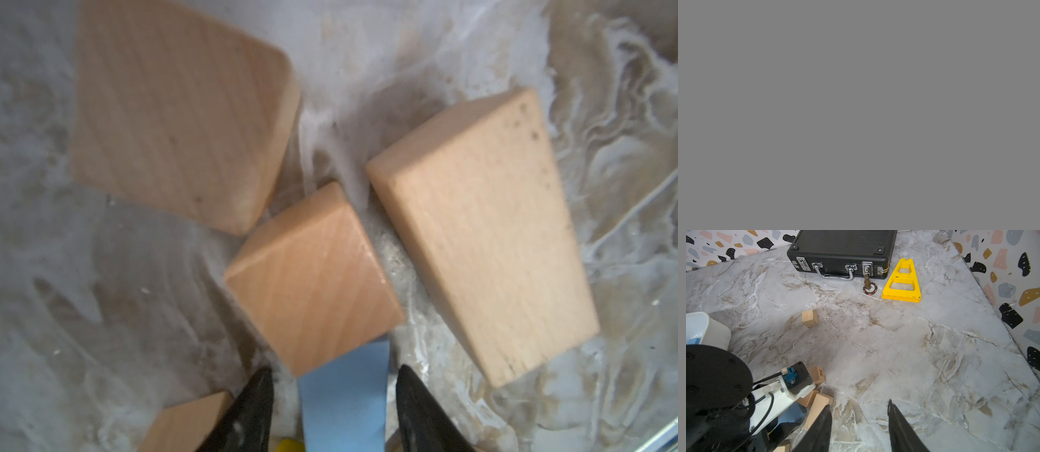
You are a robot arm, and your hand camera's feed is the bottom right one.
I need the distance from the fingertips to the poker chip seen at column 870, row 287.
=> 31.4 cm.
